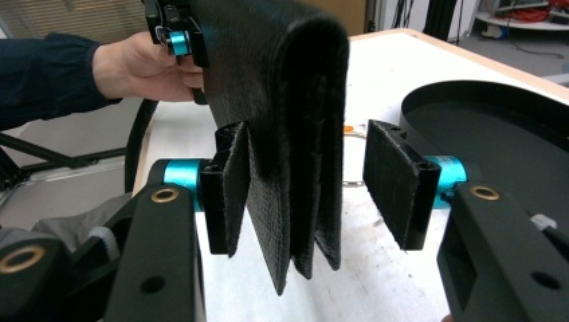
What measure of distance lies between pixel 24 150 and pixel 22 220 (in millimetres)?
346

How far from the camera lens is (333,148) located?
0.307 ft

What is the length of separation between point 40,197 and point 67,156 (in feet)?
0.89

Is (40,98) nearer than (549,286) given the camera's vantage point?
No

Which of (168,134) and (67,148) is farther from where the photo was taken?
(67,148)

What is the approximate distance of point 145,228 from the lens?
0.201 ft

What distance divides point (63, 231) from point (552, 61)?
2.83m

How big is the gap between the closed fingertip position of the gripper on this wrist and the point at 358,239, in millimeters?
135

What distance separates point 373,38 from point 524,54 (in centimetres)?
227.2

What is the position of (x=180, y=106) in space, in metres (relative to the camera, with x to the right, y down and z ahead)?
(-0.156, -0.081, 0.439)

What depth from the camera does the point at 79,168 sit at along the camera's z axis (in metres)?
1.67

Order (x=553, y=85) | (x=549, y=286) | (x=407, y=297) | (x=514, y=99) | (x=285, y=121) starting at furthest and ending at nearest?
(x=553, y=85), (x=514, y=99), (x=407, y=297), (x=285, y=121), (x=549, y=286)

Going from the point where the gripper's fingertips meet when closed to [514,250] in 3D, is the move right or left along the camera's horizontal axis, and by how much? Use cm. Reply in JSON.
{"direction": "right", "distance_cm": 3.7}

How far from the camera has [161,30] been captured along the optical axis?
0.26 meters

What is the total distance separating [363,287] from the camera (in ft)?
0.64

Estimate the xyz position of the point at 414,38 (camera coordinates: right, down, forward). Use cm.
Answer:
(26.8, -25.3, 59.9)

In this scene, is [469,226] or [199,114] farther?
[199,114]

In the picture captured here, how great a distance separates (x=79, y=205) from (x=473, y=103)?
5.484 feet

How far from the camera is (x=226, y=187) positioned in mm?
79

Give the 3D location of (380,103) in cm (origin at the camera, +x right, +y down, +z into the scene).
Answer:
(12.9, -7.6, 39.0)

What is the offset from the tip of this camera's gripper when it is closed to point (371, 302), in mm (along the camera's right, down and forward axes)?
(47, 85, 75)

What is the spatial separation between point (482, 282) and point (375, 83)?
16.43 inches

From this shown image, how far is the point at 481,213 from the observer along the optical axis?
0.07 metres

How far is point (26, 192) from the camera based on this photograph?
1.55 m

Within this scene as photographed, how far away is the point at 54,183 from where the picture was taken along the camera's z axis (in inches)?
62.44

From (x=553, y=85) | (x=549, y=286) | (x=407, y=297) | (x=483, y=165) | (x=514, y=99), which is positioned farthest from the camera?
(x=553, y=85)

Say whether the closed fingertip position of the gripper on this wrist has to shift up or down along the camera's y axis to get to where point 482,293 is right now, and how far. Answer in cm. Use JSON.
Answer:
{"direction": "down", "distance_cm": 2.1}
